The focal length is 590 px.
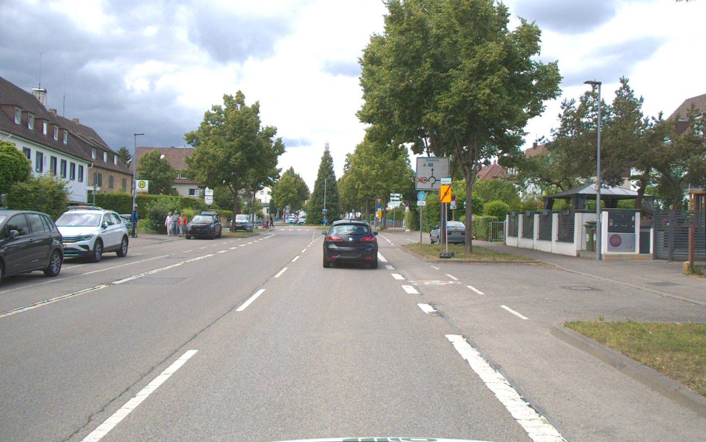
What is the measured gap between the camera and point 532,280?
15093 millimetres

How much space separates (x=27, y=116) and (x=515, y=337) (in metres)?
44.8

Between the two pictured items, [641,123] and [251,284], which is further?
[641,123]

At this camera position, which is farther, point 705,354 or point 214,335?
point 214,335

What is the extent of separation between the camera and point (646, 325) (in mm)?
8056

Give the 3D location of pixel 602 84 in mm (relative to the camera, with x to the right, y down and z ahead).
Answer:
(8698, -4509, 21182)

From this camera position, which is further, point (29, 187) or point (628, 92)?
point (29, 187)

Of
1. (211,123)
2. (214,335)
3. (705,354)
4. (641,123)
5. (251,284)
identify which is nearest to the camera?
(705,354)

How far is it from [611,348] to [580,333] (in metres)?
0.96

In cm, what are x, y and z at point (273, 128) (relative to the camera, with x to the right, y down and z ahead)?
(-713, -710, 4991)

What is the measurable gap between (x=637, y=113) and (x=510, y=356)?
713 inches

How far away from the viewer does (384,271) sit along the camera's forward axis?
57.6 feet

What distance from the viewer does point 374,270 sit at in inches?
710

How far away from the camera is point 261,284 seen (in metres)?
13.6

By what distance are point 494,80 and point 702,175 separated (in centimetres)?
744

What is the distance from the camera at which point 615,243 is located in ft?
69.0

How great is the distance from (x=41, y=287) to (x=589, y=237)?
1879 cm

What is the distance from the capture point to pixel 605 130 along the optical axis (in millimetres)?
21983

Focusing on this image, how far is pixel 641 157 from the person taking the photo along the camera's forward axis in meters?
19.8

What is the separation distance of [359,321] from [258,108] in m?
43.0

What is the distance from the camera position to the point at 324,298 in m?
11.3

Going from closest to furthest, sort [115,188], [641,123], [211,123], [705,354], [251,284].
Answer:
[705,354] < [251,284] < [641,123] < [211,123] < [115,188]

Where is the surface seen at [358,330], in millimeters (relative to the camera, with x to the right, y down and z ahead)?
(0, 1476, 8158)
